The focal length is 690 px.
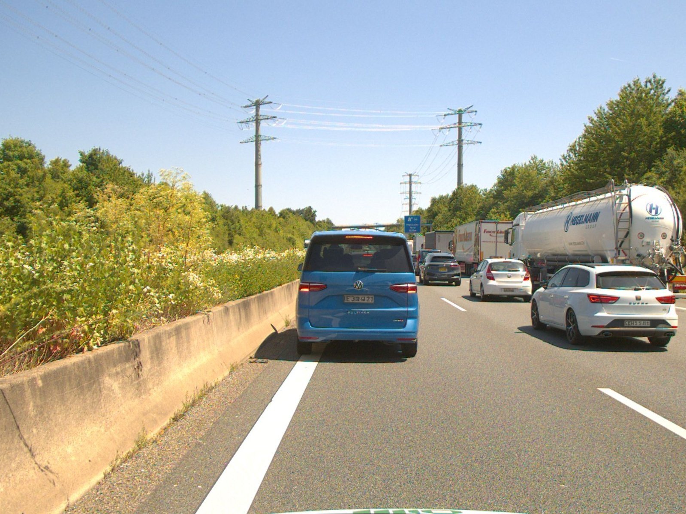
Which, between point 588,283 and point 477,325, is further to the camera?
point 477,325

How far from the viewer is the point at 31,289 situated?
16.5ft

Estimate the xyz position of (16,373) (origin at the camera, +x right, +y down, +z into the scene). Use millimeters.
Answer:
(-1895, 646, 4100)

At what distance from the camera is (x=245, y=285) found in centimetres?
1140

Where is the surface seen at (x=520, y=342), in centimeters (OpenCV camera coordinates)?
(327, 151, 1267)

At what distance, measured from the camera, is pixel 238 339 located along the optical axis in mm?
10164

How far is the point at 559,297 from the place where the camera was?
1345 cm

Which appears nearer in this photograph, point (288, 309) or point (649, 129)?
point (288, 309)

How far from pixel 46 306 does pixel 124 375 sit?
0.96 meters

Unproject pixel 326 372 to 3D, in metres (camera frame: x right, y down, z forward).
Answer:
(-0.22, 1.45, 9.18)

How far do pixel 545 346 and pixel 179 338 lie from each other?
7.17 meters

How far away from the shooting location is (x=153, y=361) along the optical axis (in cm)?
638

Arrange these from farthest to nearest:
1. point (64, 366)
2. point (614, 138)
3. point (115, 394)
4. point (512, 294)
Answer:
1. point (614, 138)
2. point (512, 294)
3. point (115, 394)
4. point (64, 366)

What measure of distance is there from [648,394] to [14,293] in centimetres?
655

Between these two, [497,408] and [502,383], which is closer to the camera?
[497,408]

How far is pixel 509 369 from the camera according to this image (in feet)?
31.0

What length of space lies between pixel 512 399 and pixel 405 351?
10.2ft

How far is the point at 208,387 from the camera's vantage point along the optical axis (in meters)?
7.53

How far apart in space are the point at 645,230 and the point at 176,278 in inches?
663

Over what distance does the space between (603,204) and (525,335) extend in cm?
1044

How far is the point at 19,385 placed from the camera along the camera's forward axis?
397 centimetres

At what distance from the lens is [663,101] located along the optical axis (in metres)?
58.2

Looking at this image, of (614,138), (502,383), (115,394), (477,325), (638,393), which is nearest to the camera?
(115,394)
